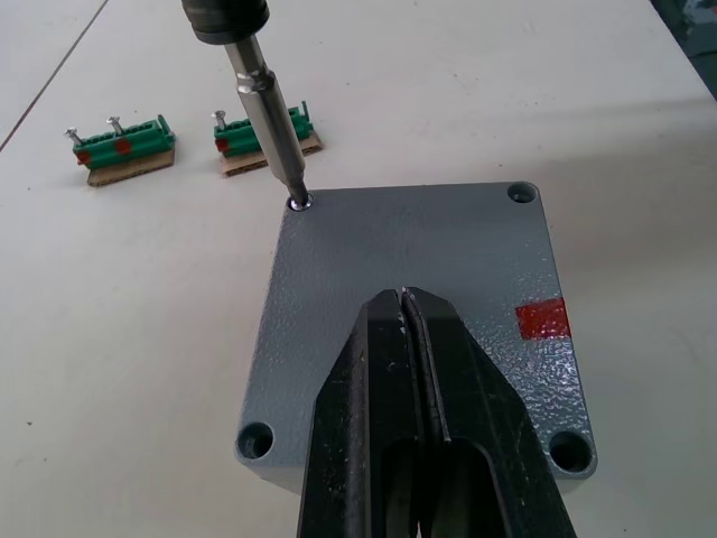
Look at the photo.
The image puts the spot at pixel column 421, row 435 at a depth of 61 millimeters.
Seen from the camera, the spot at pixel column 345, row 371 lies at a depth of 75 millimeters.
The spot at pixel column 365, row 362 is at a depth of 71 millimeters.
